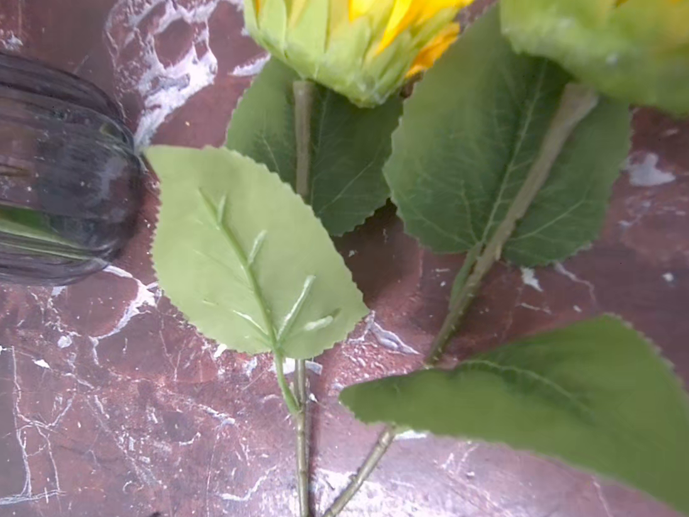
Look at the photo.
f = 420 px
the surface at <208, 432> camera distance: 19.9 centimeters
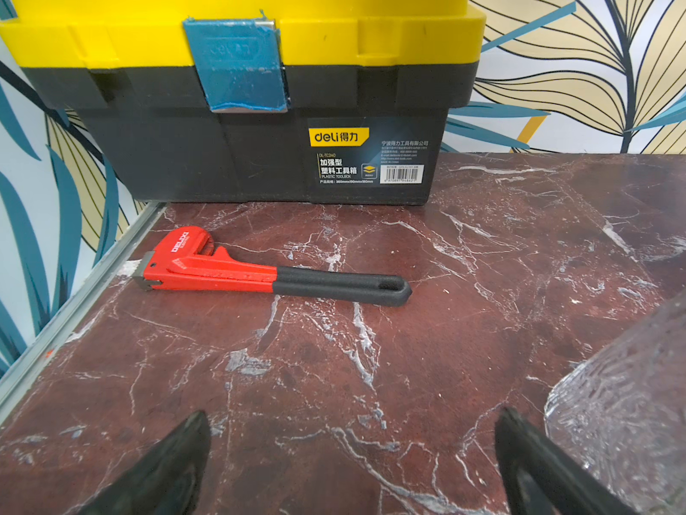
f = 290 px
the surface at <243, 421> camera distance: 17.9 centimeters
